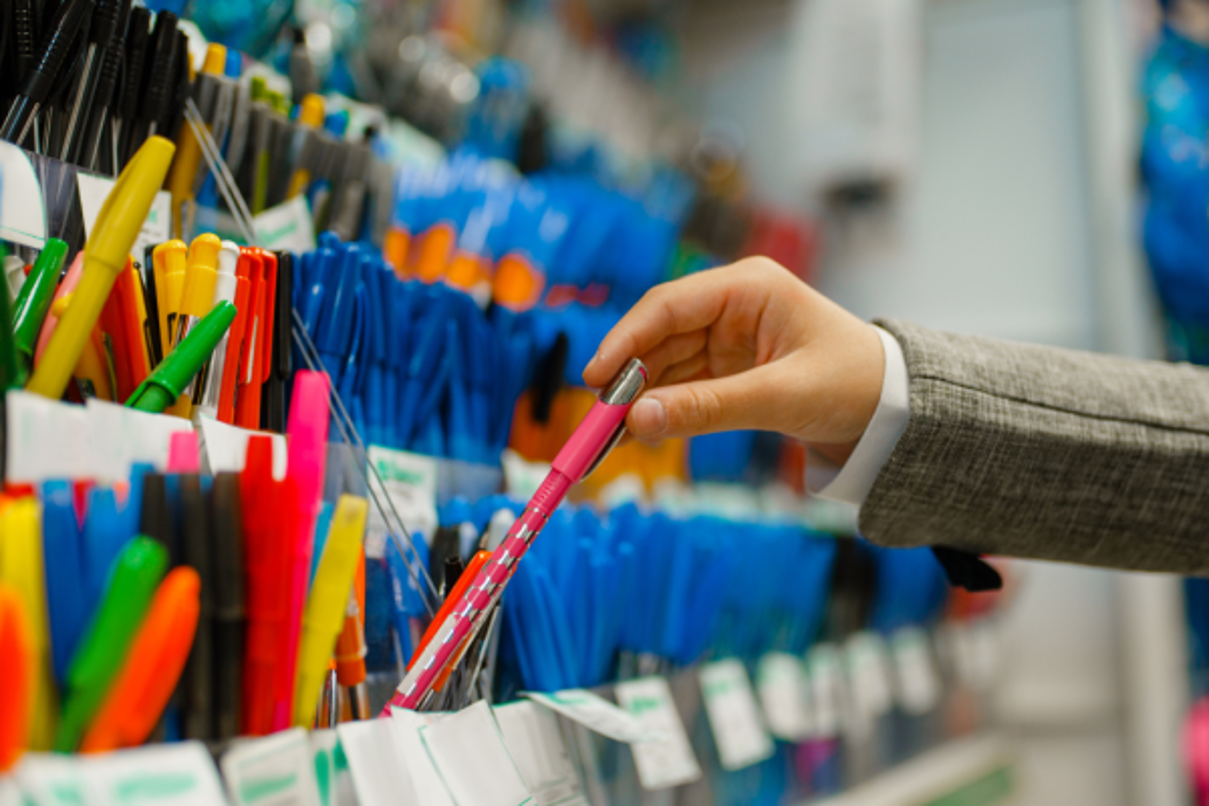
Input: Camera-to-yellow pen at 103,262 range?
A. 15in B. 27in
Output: A. 15in
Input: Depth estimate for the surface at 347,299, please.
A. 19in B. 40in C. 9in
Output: A. 19in
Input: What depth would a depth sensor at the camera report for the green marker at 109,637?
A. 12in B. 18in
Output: A. 12in
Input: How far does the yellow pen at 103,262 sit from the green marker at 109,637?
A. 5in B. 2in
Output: A. 5in
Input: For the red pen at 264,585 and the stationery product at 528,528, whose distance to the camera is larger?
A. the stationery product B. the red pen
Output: A. the stationery product
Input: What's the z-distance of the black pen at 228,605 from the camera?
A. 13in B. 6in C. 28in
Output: A. 13in
